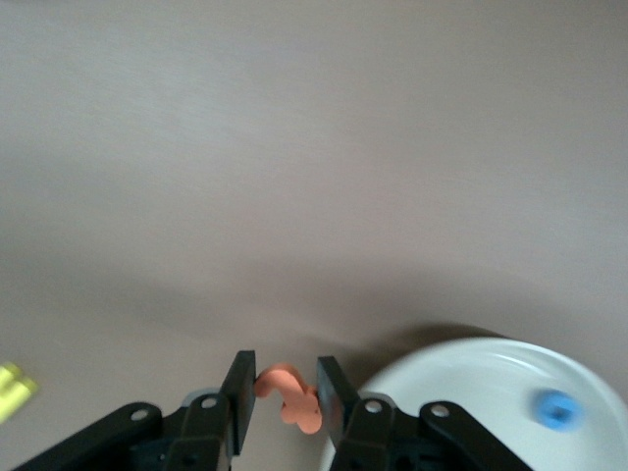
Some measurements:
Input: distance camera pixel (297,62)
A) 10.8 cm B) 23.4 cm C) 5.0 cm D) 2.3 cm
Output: B) 23.4 cm
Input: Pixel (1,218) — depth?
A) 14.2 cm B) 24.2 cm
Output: B) 24.2 cm
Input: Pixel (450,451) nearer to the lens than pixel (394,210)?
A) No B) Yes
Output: B) Yes
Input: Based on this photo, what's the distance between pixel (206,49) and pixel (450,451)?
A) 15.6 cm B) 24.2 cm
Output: B) 24.2 cm
